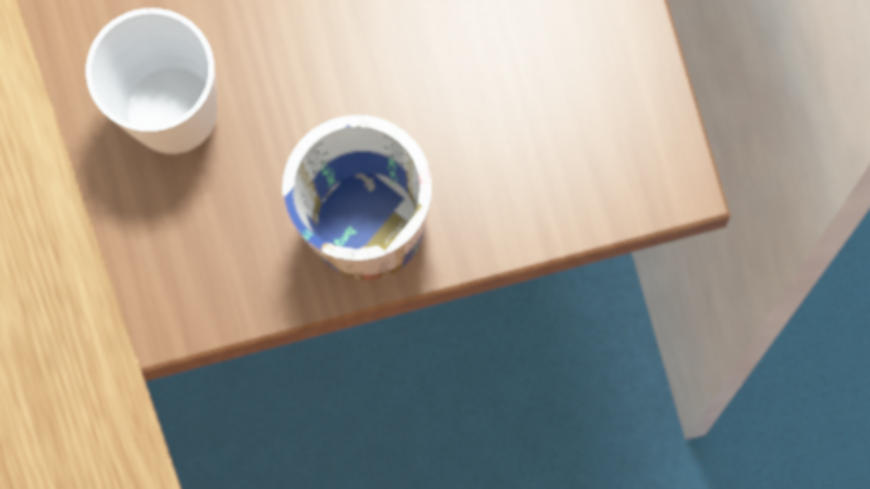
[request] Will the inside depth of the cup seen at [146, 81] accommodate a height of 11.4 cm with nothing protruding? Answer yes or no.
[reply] No
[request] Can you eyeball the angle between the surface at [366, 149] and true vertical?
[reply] Roughly 4 deg
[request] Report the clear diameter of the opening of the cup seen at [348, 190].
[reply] Roughly 6.2 cm
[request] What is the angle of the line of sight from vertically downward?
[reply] Roughly 13 deg
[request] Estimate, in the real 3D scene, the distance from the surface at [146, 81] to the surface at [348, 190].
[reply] Roughly 12.0 cm
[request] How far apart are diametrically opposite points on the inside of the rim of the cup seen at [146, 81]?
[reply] Roughly 5.8 cm
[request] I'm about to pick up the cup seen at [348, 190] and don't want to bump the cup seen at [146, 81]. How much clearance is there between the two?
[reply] Roughly 5.2 cm
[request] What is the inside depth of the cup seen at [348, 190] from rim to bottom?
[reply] Roughly 6.9 cm
